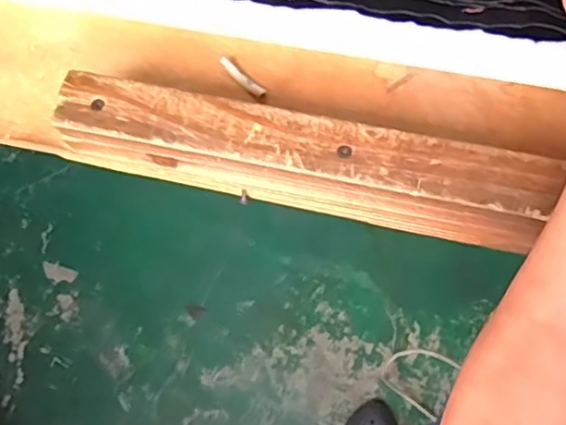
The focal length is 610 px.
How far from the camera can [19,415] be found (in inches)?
52.38

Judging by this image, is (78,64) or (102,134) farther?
(78,64)

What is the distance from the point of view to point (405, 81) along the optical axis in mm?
409

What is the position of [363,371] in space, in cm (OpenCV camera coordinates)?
(17.1, 33.7, 129.9)

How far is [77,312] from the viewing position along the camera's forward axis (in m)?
1.408

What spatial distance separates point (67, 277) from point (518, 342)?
1321mm

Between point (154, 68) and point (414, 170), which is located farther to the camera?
point (154, 68)

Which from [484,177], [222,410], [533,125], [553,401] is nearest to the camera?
[553,401]

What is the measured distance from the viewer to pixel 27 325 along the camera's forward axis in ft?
4.588

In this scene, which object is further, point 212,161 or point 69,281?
point 69,281

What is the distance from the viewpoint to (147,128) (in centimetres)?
36.4

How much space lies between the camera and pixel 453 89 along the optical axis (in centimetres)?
40.6

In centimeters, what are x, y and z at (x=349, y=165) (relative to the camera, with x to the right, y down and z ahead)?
(3.8, -2.7, 34.9)

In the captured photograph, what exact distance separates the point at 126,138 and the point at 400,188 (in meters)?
0.163

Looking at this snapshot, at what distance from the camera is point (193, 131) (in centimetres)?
36.1

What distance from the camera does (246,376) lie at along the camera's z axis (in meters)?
1.320

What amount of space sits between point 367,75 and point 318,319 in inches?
38.78

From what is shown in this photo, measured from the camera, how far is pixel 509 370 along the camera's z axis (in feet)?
0.797

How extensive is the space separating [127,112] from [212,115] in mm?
51

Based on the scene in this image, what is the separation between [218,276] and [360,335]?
0.335 meters

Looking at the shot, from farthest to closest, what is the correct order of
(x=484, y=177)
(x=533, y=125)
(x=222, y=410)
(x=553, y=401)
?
(x=222, y=410)
(x=533, y=125)
(x=484, y=177)
(x=553, y=401)

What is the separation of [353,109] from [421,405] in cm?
100.4

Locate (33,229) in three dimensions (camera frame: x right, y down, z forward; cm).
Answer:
(-57.7, 3.9, 145.5)
